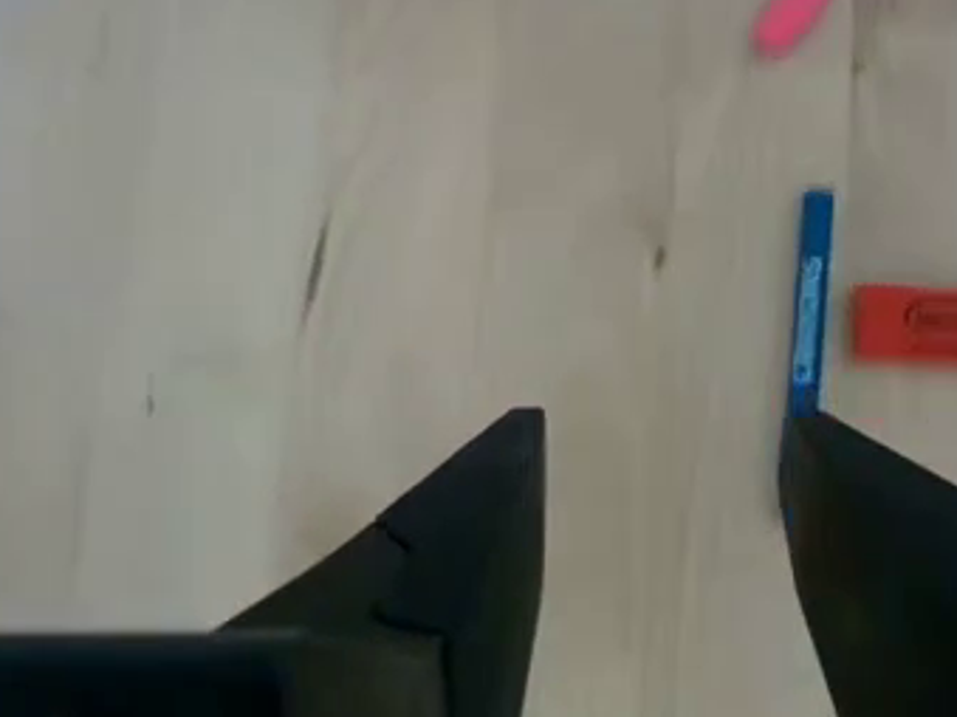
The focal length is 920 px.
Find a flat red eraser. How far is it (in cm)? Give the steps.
Position in the image: (941, 328)
Endpoints: (936, 366), (941, 288)
Span in the image = √((941 - 936)² + (366 - 288)²) = 78 px
Real span ≈ 2.1 cm
Distance from the camera = focal length · real span / span in the image = 920 · 2.1 / 78 = 24.8 cm
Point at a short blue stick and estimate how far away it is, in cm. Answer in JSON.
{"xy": [811, 306], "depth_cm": 23.7}
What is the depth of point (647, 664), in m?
0.228
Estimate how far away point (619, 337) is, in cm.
23.7
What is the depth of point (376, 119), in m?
0.240
